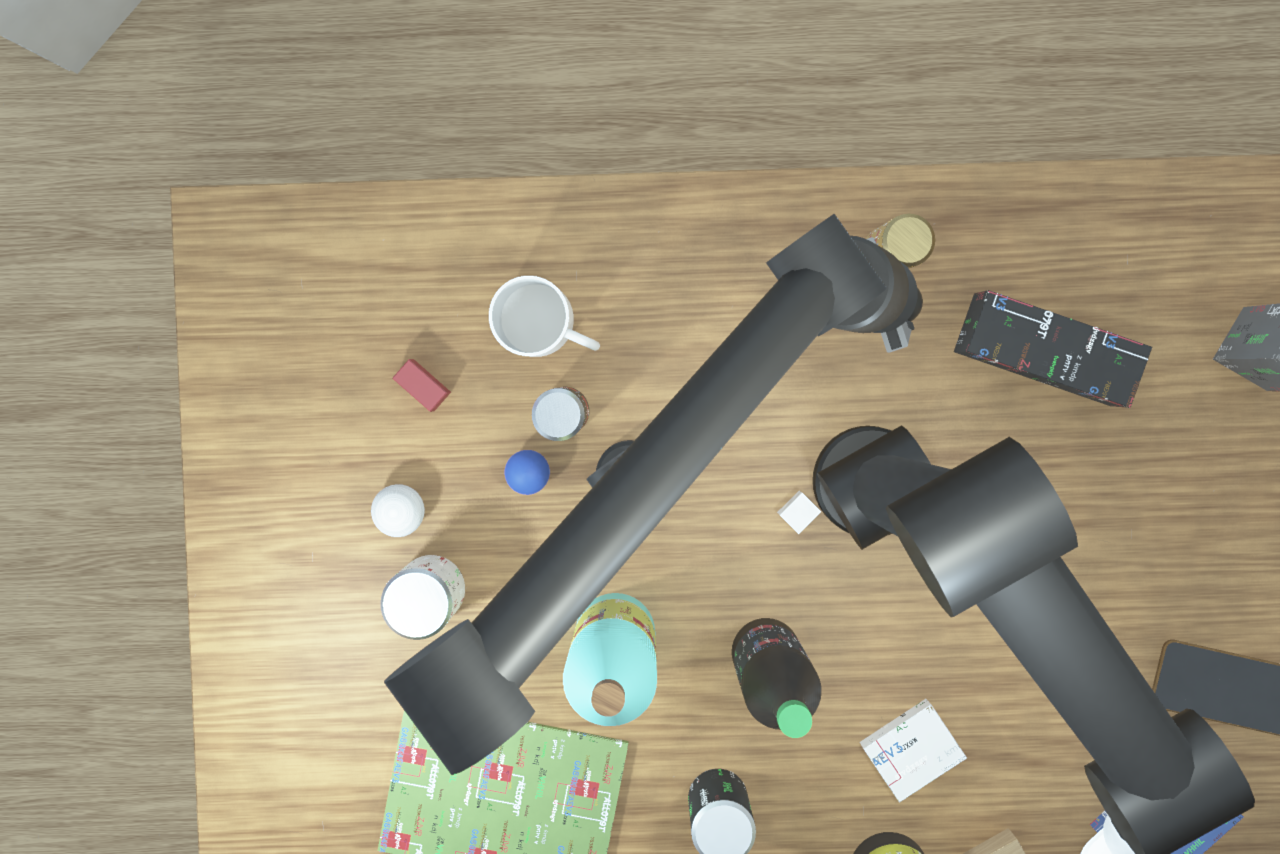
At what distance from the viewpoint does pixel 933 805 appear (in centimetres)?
154.2

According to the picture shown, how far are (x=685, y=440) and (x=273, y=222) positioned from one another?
0.851 metres

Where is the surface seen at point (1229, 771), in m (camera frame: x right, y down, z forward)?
(0.473, 0.276, 1.114)

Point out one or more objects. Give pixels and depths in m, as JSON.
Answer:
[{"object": "mug", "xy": [533, 318], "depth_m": 1.516}, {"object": "block", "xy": [798, 512], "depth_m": 1.498}]

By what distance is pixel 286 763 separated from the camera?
60.72 inches

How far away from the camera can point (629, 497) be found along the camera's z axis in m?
0.792

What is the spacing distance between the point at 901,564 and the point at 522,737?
1.505 ft

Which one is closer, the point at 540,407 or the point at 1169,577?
the point at 540,407

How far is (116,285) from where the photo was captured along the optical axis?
227.9cm

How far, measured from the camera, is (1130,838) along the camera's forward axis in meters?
1.154

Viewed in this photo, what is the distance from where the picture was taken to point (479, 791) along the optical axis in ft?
5.028

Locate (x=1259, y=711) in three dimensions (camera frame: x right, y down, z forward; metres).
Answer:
(0.681, 0.313, 1.528)

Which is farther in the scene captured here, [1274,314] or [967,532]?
[1274,314]

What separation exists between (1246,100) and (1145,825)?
1.539 metres

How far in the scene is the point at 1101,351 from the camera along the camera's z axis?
4.769 ft

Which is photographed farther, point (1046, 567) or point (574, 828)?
point (574, 828)

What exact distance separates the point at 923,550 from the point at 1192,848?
742 mm

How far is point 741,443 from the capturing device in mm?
1525
